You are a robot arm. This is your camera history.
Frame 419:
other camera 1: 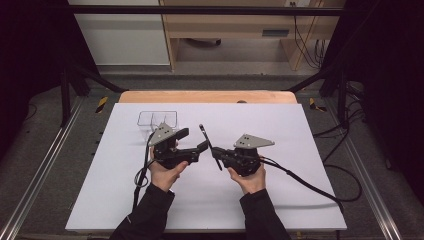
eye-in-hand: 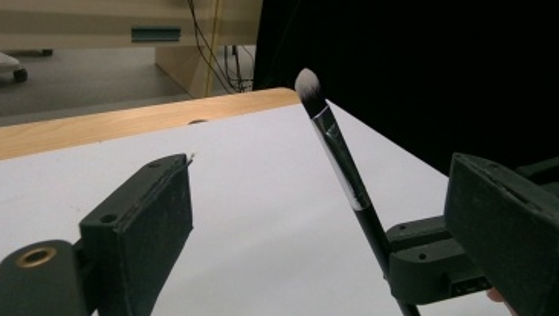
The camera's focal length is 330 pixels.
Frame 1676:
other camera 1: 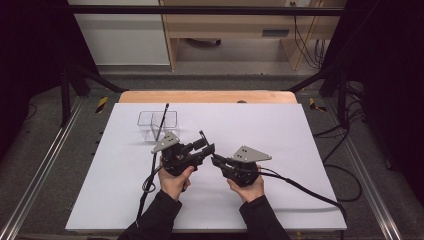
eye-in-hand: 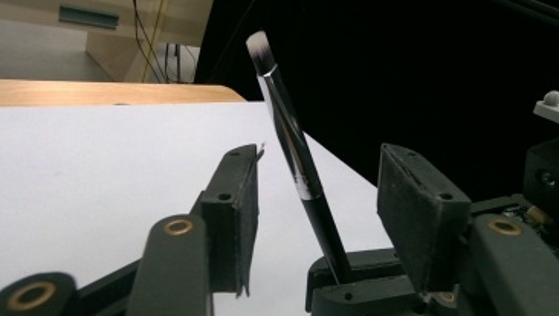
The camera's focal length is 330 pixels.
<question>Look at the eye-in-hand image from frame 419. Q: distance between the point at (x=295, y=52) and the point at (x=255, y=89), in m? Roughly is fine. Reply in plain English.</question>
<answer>As the crow flies, the point at (x=295, y=52) to the point at (x=255, y=89) is 0.3 m.</answer>
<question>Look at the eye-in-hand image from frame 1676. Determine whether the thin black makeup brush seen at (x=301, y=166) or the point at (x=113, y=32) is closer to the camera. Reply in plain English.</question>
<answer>Between the thin black makeup brush seen at (x=301, y=166) and the point at (x=113, y=32), the one closer to the camera is the thin black makeup brush seen at (x=301, y=166).</answer>
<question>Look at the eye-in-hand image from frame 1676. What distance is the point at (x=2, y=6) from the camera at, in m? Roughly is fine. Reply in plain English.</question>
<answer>The z-distance from the camera to the point at (x=2, y=6) is 1.1 m.</answer>
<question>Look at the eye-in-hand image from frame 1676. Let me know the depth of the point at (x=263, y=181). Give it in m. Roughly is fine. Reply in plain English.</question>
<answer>The camera is separated from the point at (x=263, y=181) by 0.4 m.</answer>
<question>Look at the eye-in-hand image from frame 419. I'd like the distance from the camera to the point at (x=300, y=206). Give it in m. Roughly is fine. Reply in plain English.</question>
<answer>The point at (x=300, y=206) lies at roughly 0.4 m from the camera.</answer>
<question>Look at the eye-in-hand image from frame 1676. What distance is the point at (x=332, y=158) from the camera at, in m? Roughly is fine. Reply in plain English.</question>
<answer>The z-distance from the camera to the point at (x=332, y=158) is 0.5 m.</answer>
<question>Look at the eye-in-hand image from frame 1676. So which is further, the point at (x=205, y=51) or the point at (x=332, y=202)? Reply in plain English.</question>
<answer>Between the point at (x=205, y=51) and the point at (x=332, y=202), the one lying at greater depth is the point at (x=205, y=51).</answer>
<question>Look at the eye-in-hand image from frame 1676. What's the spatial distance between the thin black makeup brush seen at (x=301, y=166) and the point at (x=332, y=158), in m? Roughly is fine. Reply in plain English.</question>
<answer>The distance of the thin black makeup brush seen at (x=301, y=166) from the point at (x=332, y=158) is about 0.5 m.</answer>
